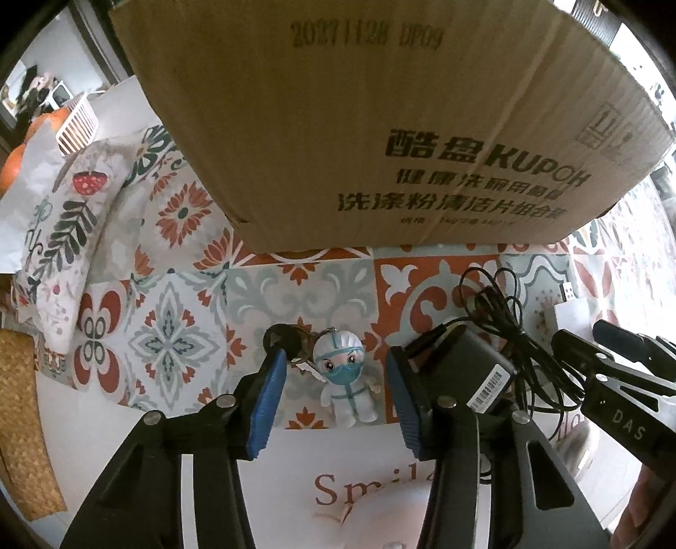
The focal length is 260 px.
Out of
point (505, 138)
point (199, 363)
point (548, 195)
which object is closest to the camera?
point (505, 138)

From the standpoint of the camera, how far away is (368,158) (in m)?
0.077

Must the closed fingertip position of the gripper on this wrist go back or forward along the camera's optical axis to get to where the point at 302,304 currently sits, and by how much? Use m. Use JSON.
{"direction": "forward", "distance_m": 0.022}

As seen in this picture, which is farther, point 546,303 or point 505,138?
point 546,303

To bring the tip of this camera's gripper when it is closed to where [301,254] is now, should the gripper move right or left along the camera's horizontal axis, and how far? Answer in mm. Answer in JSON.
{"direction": "left", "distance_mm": 20}

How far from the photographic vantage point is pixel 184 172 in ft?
0.599

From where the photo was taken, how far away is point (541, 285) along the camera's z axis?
153mm

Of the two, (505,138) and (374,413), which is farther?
(374,413)

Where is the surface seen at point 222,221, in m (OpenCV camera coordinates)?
(-0.080, -0.047, 0.168)

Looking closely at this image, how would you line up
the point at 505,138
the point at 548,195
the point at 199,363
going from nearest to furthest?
the point at 505,138, the point at 548,195, the point at 199,363

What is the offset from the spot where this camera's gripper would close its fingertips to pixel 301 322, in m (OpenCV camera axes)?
(-0.019, -0.014, 0.019)

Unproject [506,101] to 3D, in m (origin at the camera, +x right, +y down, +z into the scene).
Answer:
(0.048, -0.052, 0.047)

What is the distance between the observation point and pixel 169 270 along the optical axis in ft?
0.522

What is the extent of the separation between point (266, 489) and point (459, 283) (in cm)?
18.1

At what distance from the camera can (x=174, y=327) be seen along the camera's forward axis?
14.9 cm

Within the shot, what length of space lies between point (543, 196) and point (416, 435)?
4.76 inches

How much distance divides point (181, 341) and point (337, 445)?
0.388 ft

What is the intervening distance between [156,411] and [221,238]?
12.6 centimetres

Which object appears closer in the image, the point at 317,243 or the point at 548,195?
the point at 548,195

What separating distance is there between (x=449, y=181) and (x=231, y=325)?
140mm

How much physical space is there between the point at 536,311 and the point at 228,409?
0.198 meters

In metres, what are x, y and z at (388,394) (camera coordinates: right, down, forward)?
(0.031, 0.061, 0.138)

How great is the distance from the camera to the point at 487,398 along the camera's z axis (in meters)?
0.106

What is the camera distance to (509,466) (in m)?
0.048

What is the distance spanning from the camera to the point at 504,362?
10.9cm

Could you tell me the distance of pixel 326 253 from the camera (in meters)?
0.160

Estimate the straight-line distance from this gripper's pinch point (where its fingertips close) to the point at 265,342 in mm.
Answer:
41
